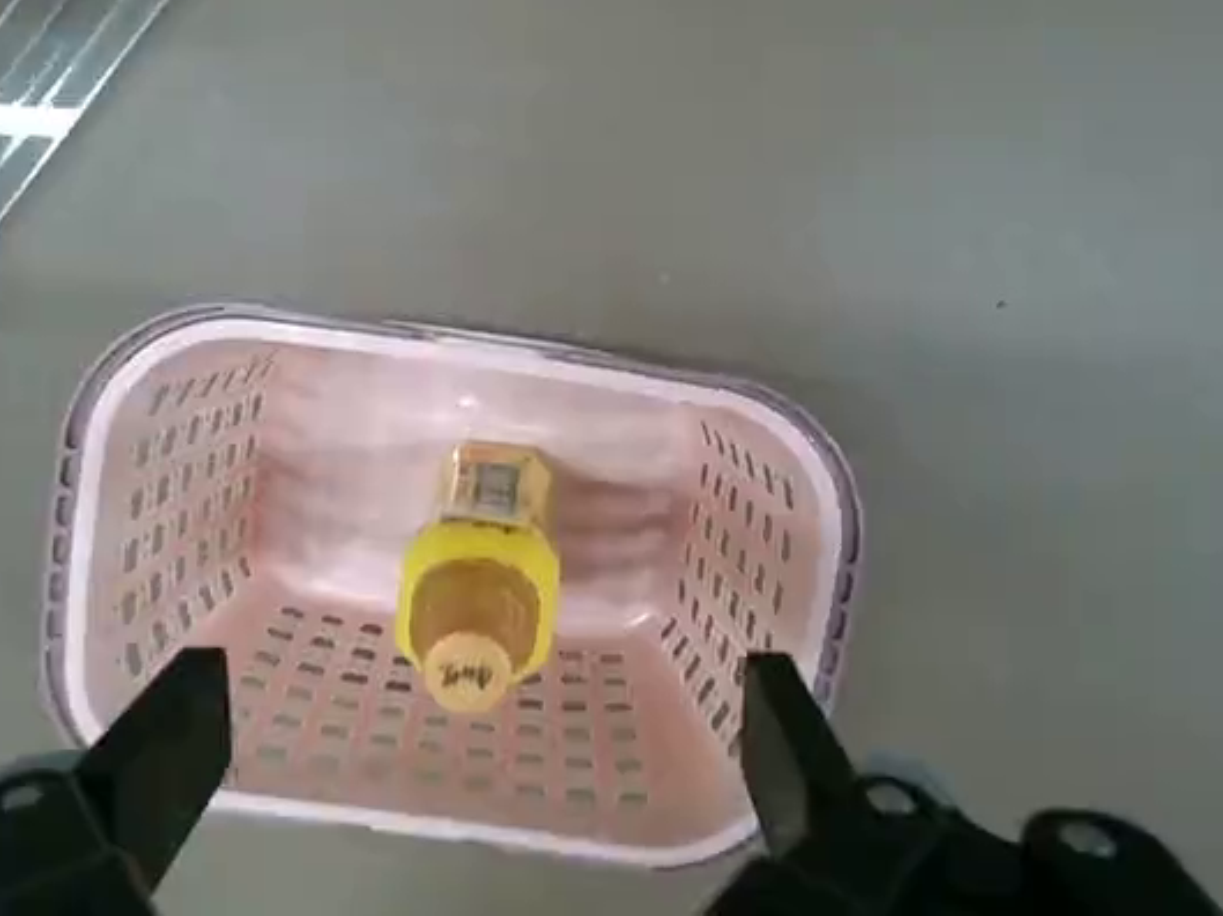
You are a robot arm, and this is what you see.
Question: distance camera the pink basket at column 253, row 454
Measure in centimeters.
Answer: 48.0 centimeters

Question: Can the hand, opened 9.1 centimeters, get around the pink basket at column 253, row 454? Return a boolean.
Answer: false

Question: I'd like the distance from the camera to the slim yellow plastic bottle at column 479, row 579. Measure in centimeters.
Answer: 32.2 centimeters

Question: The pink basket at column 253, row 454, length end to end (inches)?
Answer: 11.8 inches

